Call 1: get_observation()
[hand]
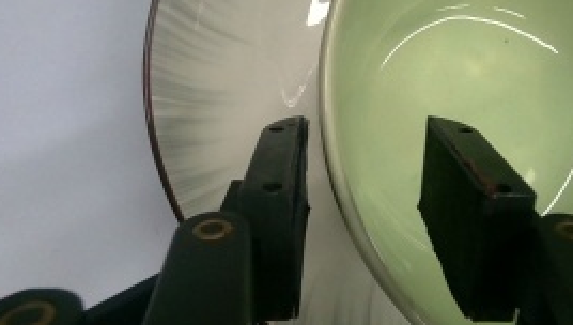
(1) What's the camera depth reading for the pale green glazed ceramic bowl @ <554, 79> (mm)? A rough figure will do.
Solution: roughly 188mm
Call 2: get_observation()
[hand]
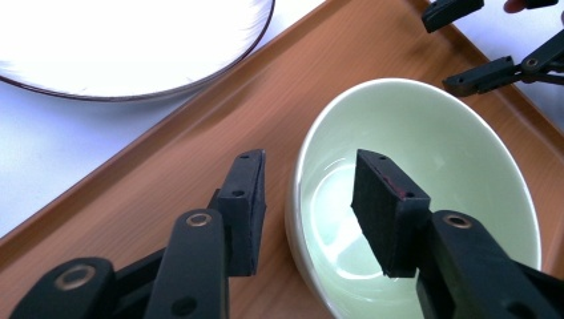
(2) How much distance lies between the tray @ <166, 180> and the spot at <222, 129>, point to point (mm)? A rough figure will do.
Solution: roughly 53mm
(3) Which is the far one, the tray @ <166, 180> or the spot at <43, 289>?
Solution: the tray @ <166, 180>
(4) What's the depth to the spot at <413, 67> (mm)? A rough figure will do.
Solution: roughly 277mm
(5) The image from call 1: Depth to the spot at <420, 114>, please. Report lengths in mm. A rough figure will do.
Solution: roughly 183mm
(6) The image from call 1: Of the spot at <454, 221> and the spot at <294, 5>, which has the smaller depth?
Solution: the spot at <454, 221>
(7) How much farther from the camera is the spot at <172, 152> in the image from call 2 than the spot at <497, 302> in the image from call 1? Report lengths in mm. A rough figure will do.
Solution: 106mm
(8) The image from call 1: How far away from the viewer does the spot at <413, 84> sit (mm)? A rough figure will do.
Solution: roughly 184mm
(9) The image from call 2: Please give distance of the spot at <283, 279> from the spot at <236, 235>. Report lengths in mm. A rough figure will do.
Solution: roughly 128mm
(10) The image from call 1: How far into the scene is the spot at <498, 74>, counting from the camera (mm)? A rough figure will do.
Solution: roughly 187mm
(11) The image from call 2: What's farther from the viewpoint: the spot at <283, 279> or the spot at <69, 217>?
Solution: the spot at <283, 279>
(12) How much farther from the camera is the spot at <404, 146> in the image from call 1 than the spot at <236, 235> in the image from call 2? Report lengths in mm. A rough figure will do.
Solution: 101mm
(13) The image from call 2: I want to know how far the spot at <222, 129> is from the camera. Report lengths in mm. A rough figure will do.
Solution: roughly 206mm
